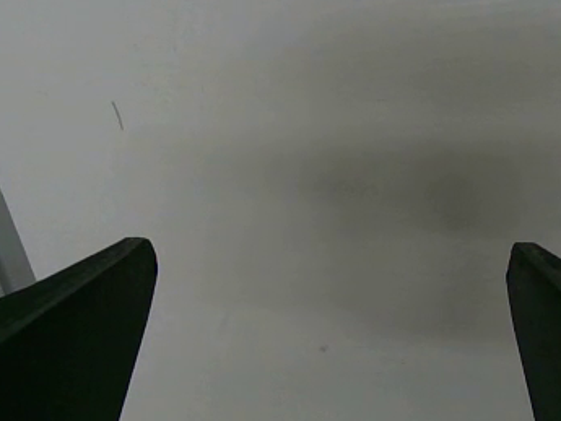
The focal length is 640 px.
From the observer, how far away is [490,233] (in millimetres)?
249

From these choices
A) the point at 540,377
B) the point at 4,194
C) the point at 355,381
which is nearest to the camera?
the point at 540,377

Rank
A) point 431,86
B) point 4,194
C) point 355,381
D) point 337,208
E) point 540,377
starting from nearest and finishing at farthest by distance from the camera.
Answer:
1. point 540,377
2. point 431,86
3. point 337,208
4. point 355,381
5. point 4,194

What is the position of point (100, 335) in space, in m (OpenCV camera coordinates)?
(-0.034, 0.024, 0.127)

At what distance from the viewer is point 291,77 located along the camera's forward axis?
24.8cm

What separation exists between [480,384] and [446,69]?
0.147m

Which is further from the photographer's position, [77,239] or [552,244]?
[77,239]

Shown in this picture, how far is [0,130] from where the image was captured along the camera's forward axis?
31.5 centimetres

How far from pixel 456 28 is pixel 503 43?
17 millimetres

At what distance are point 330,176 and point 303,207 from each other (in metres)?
0.020

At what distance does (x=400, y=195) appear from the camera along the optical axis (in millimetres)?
255

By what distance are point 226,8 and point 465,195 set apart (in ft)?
0.386

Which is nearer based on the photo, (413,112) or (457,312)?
(413,112)

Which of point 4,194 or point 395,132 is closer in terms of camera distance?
point 395,132

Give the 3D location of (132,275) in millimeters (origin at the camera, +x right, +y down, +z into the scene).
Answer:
(-32, 14, 143)

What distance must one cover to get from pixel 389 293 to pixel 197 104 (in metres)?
0.115

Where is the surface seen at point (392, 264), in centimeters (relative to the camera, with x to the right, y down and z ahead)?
(4.8, 2.3, 27.1)

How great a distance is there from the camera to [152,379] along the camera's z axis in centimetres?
36.0

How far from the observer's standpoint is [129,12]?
0.261 m

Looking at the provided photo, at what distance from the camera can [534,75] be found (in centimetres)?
21.5

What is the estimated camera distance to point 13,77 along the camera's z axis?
0.297 meters

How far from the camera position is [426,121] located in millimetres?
237

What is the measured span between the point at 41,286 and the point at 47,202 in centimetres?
22.2
